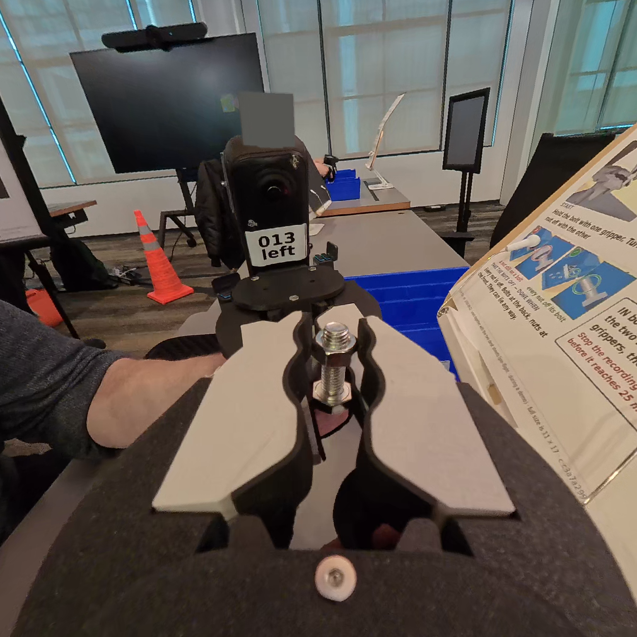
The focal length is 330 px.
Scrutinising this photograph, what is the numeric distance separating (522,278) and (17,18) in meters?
6.280

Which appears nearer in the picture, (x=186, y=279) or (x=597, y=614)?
(x=597, y=614)

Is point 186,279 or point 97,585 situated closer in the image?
point 97,585

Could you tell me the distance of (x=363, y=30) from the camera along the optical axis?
4253 millimetres

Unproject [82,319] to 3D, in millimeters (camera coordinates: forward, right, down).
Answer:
(2726, -1855, 35)

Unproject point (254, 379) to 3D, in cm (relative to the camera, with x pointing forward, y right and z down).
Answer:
(9.2, -1.8, 1.7)

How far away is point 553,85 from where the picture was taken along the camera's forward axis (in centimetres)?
410.8

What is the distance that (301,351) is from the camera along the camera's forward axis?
0.103 m

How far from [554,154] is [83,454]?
1521 millimetres

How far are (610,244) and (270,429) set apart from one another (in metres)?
0.245

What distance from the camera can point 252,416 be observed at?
7.9cm

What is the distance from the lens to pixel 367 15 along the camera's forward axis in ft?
13.757

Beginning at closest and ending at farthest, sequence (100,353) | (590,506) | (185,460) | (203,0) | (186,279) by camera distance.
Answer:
(185,460)
(590,506)
(100,353)
(186,279)
(203,0)

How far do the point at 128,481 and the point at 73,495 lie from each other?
418 mm

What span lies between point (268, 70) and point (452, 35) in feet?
7.328

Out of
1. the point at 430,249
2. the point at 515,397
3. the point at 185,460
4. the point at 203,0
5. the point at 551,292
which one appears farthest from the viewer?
the point at 203,0

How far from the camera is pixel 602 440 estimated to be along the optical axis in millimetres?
135

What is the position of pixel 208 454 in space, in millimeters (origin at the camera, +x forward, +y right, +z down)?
(70, -24, 30)

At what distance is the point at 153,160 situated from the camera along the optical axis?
11.948 ft

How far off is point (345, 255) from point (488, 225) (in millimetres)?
3590

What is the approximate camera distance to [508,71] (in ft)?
14.099

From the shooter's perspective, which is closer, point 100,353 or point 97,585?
point 97,585

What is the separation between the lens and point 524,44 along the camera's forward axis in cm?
417.0
